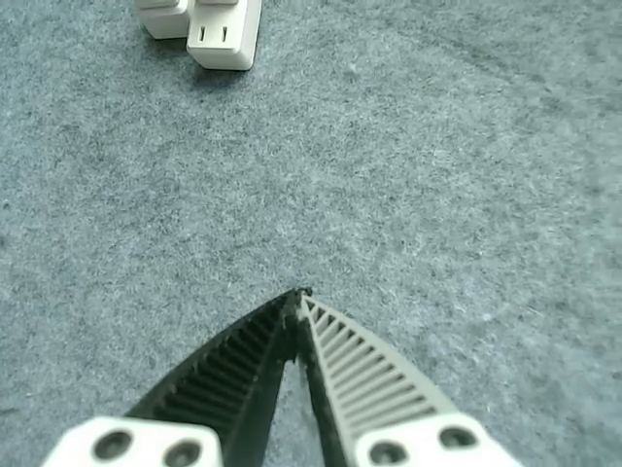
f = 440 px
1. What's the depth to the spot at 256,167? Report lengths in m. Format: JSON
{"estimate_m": 0.210}
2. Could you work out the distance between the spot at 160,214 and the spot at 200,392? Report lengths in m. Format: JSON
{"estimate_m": 0.140}
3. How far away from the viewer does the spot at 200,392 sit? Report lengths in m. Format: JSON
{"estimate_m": 0.091}
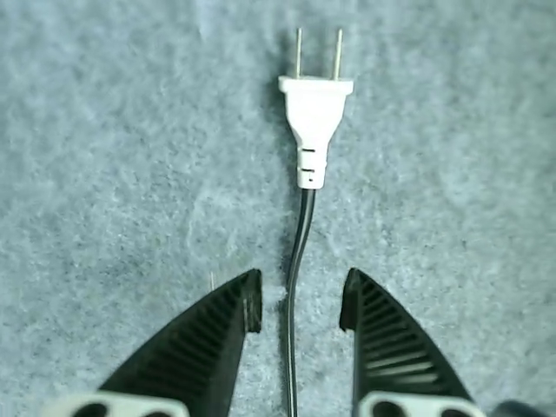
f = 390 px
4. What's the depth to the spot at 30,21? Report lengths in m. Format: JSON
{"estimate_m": 0.126}
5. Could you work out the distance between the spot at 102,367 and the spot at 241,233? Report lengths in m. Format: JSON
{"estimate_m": 0.093}
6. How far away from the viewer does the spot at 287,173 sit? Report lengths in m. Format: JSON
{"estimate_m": 0.147}
